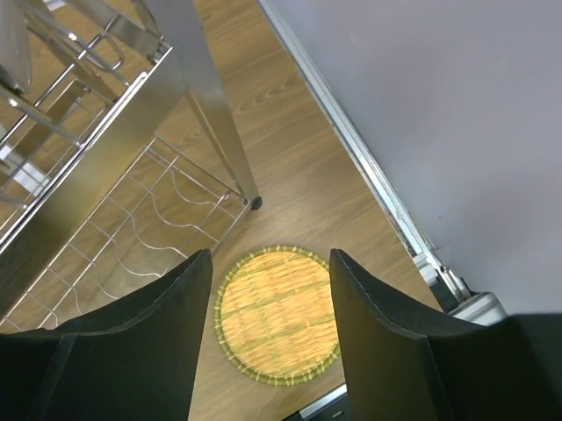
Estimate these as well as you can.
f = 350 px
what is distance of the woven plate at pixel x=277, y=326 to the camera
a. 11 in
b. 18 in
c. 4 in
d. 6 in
b. 18 in
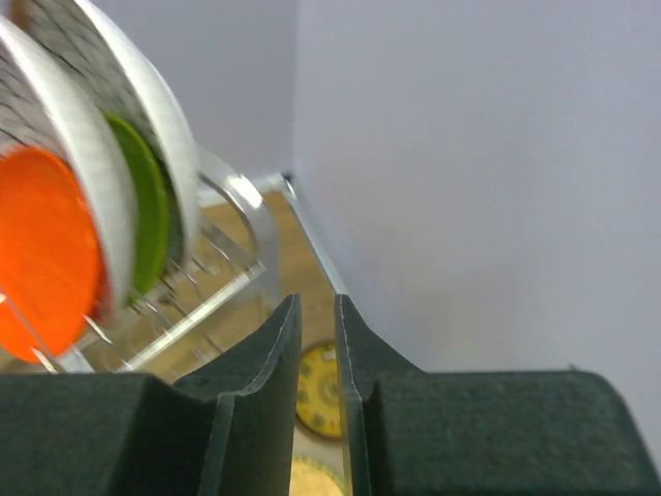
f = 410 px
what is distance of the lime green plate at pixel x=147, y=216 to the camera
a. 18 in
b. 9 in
b. 9 in
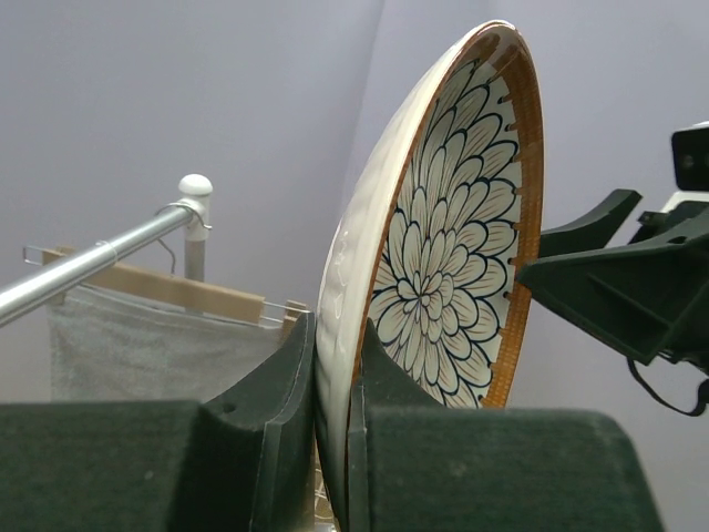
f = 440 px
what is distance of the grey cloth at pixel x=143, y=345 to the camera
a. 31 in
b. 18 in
b. 18 in
